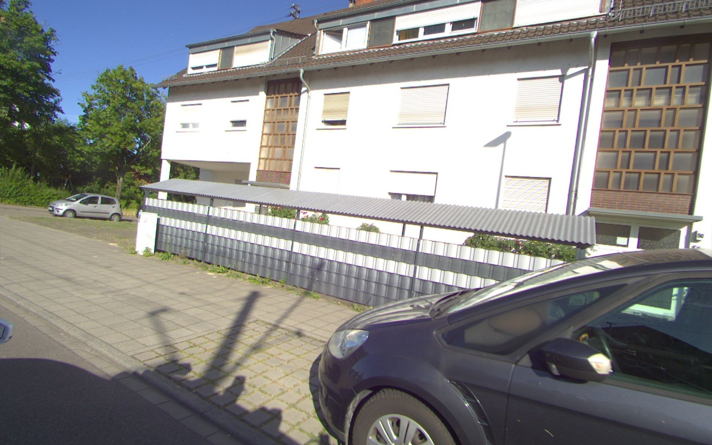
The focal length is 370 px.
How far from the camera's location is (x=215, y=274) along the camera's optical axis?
25.2ft

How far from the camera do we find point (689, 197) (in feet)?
28.2

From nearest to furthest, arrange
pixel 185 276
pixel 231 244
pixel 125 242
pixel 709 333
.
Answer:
pixel 709 333, pixel 185 276, pixel 231 244, pixel 125 242

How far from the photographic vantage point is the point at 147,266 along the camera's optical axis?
787 cm

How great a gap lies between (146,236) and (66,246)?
7.37 ft

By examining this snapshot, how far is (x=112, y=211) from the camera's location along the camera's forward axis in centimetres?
2241

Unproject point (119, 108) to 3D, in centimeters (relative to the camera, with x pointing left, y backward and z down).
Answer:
(1939, -2977, -967)

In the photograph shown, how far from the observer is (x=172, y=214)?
888cm

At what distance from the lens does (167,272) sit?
24.4 feet

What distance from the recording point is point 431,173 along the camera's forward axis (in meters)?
11.9

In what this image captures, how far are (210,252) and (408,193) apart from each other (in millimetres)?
6640

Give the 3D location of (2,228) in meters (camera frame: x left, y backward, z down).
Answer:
(10.64, -10.95, -0.10)

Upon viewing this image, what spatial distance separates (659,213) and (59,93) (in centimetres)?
3424

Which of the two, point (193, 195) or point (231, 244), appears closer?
point (231, 244)

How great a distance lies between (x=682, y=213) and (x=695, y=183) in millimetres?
765

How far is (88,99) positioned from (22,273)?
90.3 ft

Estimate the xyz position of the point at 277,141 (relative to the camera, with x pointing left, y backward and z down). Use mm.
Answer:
(3634, -16563, -3984)

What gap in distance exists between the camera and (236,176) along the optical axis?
20409 millimetres

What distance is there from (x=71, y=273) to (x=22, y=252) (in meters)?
2.60

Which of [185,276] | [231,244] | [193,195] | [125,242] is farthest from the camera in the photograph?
[125,242]

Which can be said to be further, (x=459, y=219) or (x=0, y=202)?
(x=0, y=202)

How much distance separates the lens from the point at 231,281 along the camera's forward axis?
7.20 meters

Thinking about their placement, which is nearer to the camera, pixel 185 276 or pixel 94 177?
pixel 185 276
